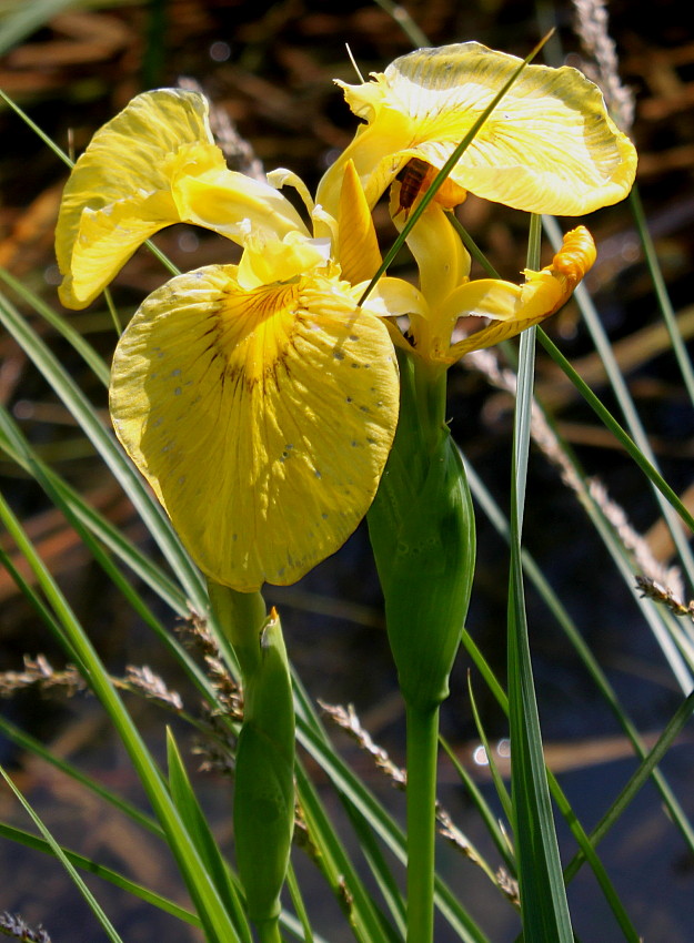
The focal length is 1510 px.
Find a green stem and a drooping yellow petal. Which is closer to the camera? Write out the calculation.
Green stem: at (421, 822), depth ≈ 26.4 cm
Drooping yellow petal: at (258, 417), depth ≈ 23.5 cm
Compare the depths: 23.5 < 26.4
Answer: drooping yellow petal
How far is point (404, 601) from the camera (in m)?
0.257
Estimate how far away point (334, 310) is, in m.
0.238
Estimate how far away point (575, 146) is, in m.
0.267
